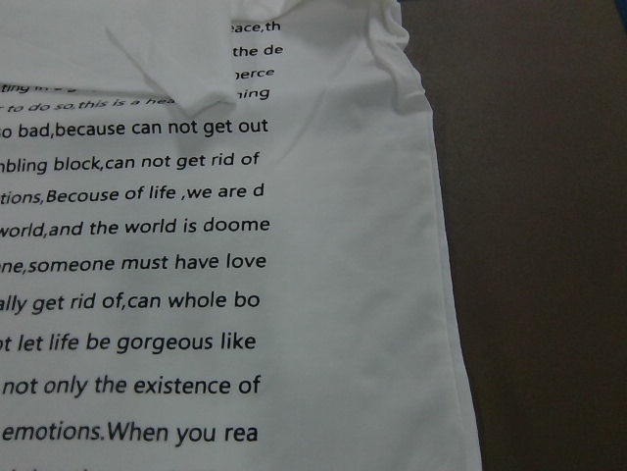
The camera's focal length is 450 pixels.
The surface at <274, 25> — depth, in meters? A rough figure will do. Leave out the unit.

0.32

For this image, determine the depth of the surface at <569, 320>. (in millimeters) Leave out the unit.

236

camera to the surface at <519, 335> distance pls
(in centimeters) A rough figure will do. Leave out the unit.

23

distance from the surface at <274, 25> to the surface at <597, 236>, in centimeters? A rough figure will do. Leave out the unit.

25

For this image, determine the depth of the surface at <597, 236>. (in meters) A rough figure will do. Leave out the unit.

0.25

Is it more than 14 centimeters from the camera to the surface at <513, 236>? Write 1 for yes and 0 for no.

1

